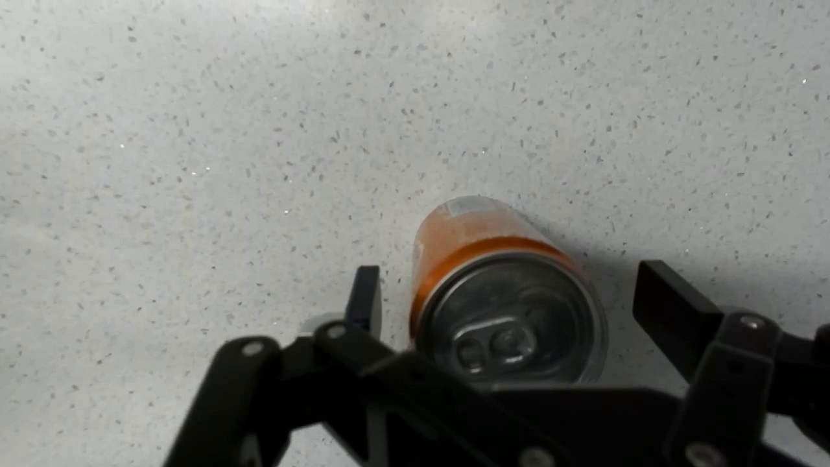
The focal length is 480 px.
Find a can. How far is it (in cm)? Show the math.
Pixel: (508, 326)
Endpoints: (412, 289), (592, 289)
Span in pixels = 592 - 412 = 180 px
Physical span ≈ 5.0 cm
Distance = focal length × physical span / span in pixels = 480 × 5.0 / 180 = 13.3 cm
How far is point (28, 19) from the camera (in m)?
0.212
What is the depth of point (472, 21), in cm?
21.4
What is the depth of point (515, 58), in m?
0.217
